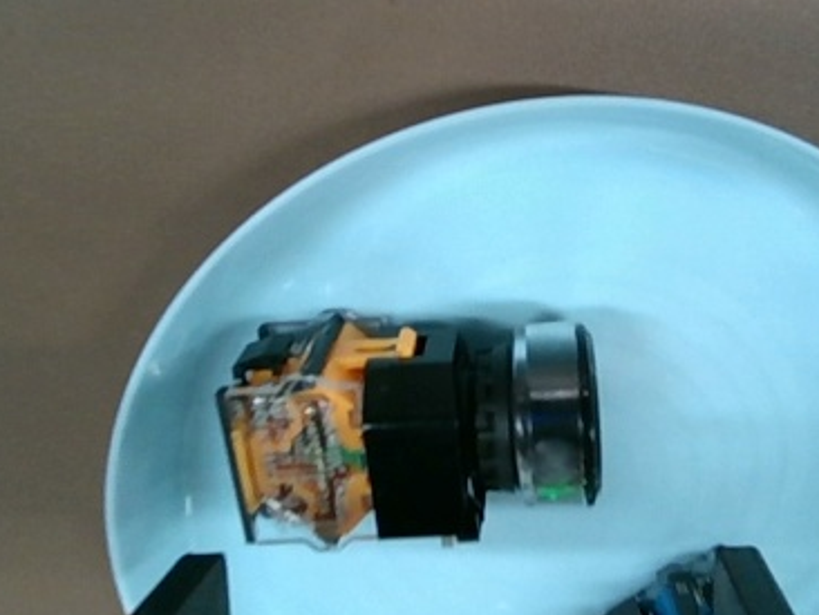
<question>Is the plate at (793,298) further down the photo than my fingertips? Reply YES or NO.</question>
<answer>NO</answer>
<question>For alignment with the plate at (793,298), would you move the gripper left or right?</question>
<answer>Right</answer>
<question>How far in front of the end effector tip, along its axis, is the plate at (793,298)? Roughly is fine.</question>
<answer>0.02 m</answer>
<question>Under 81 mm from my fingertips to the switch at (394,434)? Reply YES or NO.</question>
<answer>YES</answer>
